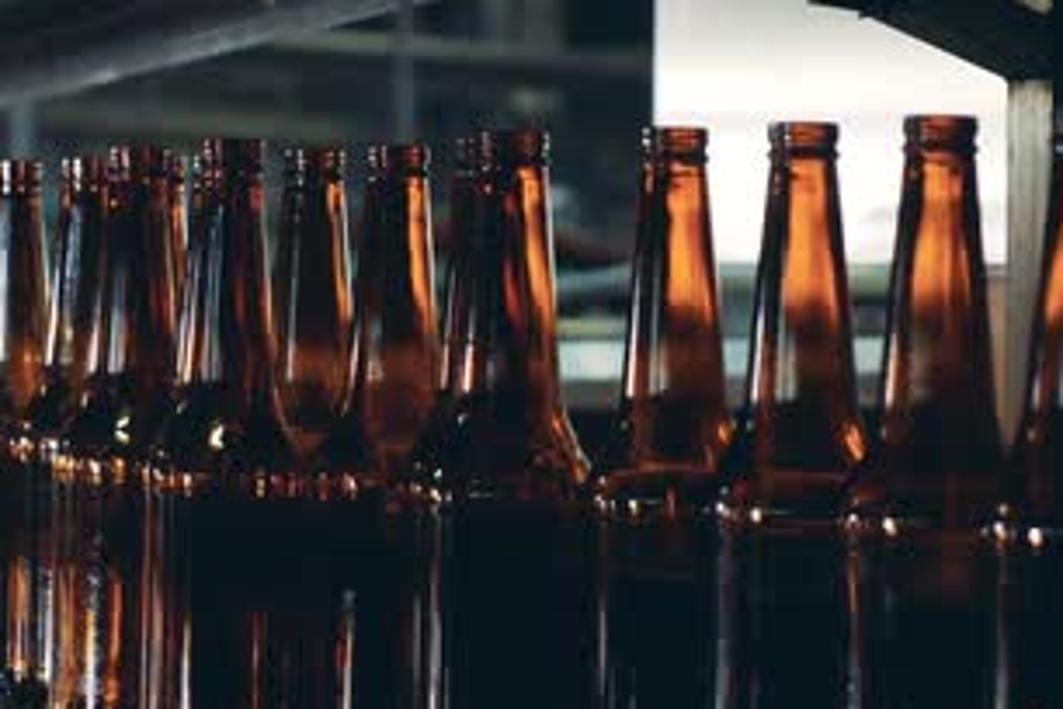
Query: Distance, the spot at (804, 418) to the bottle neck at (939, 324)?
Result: My estimate is 0.052 meters.
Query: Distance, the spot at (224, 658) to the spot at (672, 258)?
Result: My estimate is 0.207 meters.
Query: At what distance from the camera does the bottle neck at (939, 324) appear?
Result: The bottle neck at (939, 324) sits about 1.124 meters away.
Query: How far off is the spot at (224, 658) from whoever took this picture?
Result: About 1.253 meters from the camera.
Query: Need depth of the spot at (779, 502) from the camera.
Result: 1.128 meters from the camera.
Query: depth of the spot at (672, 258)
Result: About 1.170 meters from the camera.
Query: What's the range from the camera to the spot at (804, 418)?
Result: I'd say 1.147 meters.
